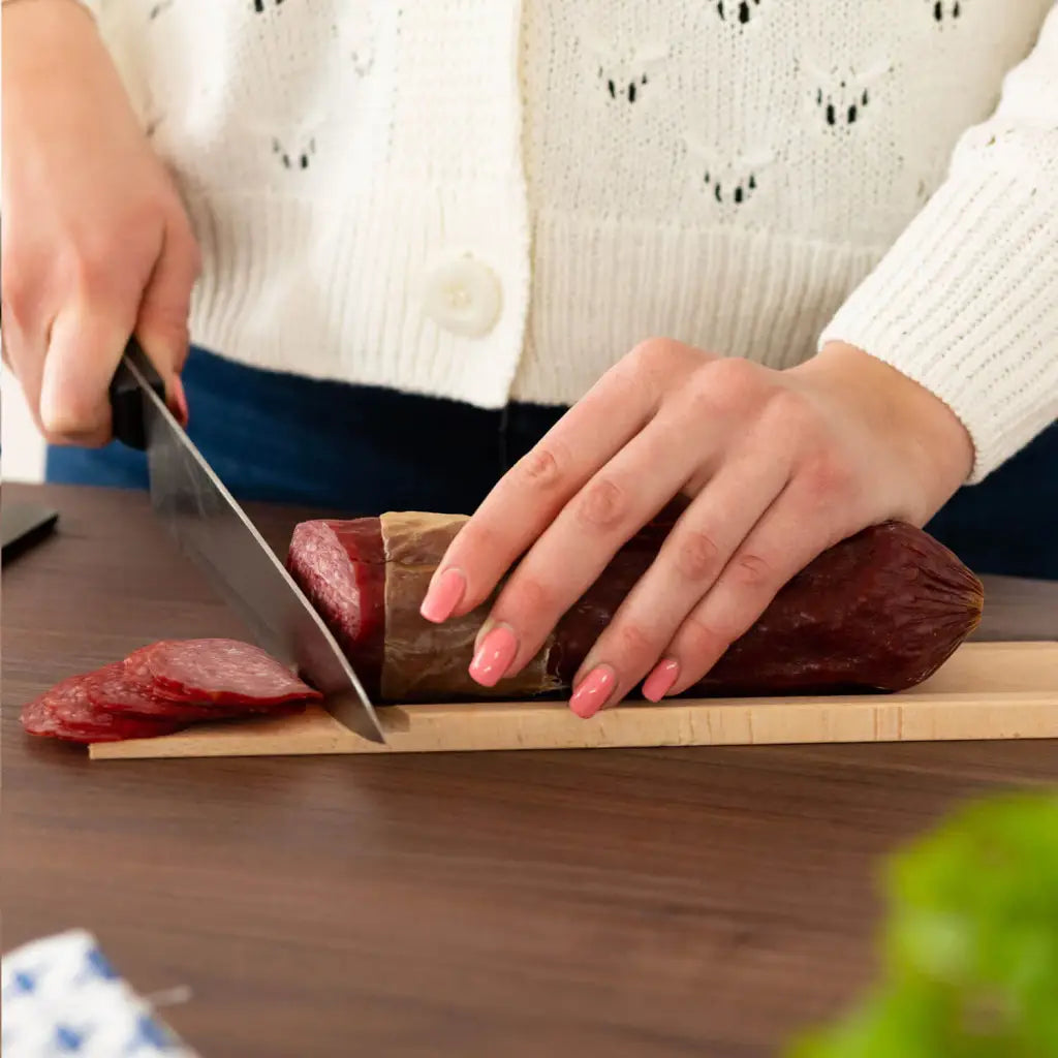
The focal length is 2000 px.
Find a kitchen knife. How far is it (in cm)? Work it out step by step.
Position in the image: (230, 545)
Edge pixels: (117, 373), (380, 742)
Size in pixels = √((380 - 117)² + (742 - 373)²) = 453 px
Actual size ≈ 15.9 cm
Depth = focal length · actual size / size in pixels = 2000 · 15.9 / 453 = 70.2 cm
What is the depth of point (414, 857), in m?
0.562
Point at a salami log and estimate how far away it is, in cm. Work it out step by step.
Position in the image: (785, 650)
Edge pixels: (309, 597), (975, 623)
Size in pixels = √((975 - 309)² + (623 - 597)²) = 667 px
Actual size ≈ 21.8 cm
Depth = focal length · actual size / size in pixels = 2000 · 21.8 / 667 = 65.4 cm
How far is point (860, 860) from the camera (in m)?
0.567
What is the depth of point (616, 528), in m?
0.635
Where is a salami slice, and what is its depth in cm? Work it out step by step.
Position in the image: (222, 673)
Edge pixels: (131, 658), (321, 696)
Size in pixels = √((321 - 131)² + (696 - 658)²) = 194 px
Actual size ≈ 6.1 cm
Depth = focal length · actual size / size in pixels = 2000 · 6.1 / 194 = 62.9 cm
